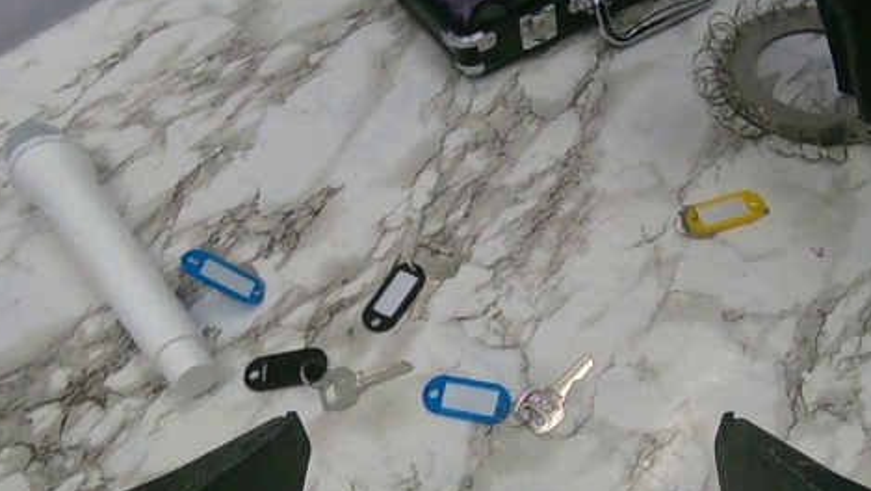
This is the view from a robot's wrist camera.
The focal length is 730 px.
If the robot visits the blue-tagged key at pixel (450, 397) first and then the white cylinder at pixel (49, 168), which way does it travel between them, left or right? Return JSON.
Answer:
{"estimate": "left"}
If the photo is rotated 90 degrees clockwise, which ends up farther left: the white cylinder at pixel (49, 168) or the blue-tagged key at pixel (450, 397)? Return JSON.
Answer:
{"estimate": "the blue-tagged key"}
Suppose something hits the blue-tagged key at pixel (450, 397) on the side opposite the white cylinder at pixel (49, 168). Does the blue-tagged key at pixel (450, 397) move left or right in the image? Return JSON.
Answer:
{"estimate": "left"}
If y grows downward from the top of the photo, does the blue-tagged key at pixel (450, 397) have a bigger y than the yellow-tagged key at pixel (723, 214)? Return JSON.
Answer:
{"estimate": "yes"}
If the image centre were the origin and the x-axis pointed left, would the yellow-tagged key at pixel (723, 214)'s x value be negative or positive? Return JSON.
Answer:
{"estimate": "negative"}
